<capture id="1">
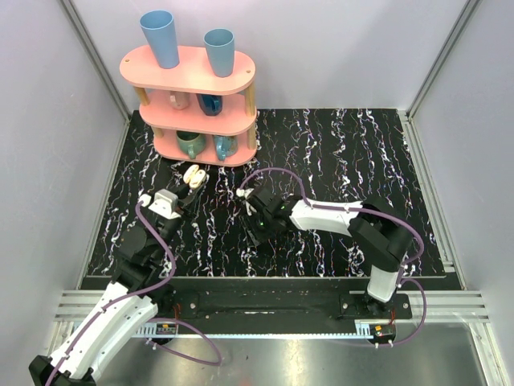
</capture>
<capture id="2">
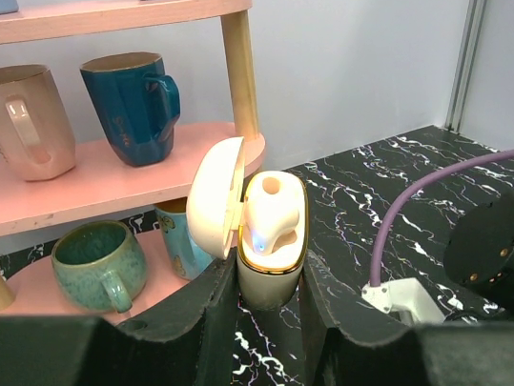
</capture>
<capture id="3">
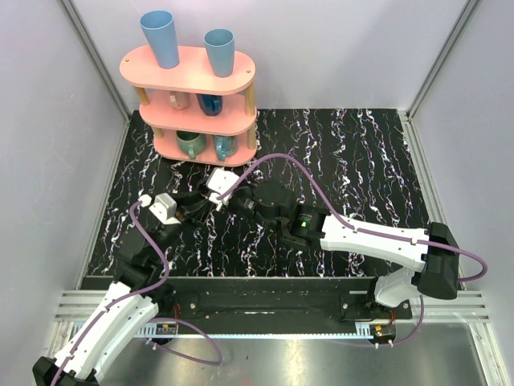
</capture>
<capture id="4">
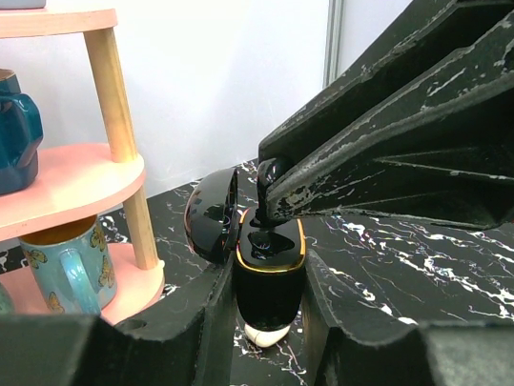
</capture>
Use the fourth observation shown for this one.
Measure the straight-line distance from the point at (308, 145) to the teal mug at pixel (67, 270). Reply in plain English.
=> About 34.7 centimetres.
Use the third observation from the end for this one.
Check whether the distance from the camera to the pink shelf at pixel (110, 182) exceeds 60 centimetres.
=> Nope
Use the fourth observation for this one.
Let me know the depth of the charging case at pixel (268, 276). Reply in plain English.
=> 11.0 centimetres from the camera.
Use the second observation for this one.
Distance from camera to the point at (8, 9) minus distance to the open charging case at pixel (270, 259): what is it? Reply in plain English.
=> It's 24.4 centimetres farther away.
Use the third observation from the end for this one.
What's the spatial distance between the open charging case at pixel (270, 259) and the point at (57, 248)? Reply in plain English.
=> It's about 42.1 centimetres.
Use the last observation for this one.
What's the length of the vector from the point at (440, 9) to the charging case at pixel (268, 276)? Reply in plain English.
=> Looks like 8.9 centimetres.
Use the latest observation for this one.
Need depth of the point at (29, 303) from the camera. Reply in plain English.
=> About 46.9 centimetres from the camera.
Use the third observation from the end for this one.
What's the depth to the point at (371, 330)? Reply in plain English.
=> 6.9 centimetres, roughly.
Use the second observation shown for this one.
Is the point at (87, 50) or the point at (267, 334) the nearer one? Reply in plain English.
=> I'd say the point at (267, 334).
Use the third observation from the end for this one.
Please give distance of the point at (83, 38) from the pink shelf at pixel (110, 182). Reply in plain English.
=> That's roughly 27.5 centimetres.
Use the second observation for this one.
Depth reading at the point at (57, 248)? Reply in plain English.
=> About 45.5 centimetres from the camera.
